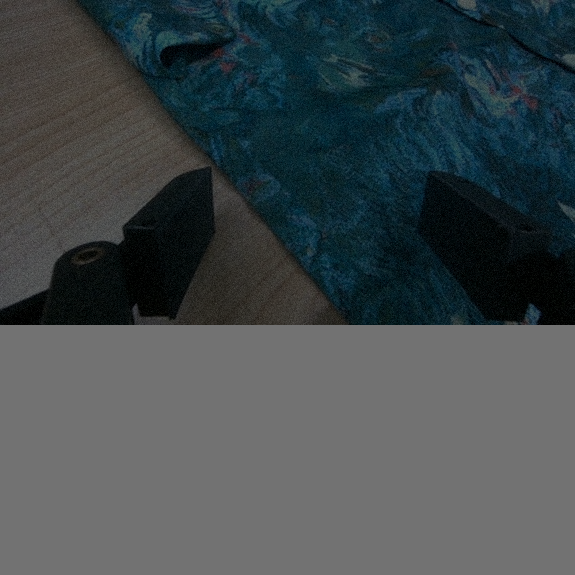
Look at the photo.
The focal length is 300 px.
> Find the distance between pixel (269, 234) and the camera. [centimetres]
Looks like 10.4 centimeters.
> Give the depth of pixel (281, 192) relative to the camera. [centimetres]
Somewhere near 10.9 centimeters.
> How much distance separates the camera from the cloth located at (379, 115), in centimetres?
It's about 12.6 centimeters away.
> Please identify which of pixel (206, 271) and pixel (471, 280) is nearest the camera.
It's pixel (471, 280).
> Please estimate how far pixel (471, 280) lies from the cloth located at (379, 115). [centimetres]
Around 7.3 centimeters.
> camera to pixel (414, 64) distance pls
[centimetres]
15.4 centimeters.
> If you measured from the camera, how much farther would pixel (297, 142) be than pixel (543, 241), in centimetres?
6.0 centimeters more distance.
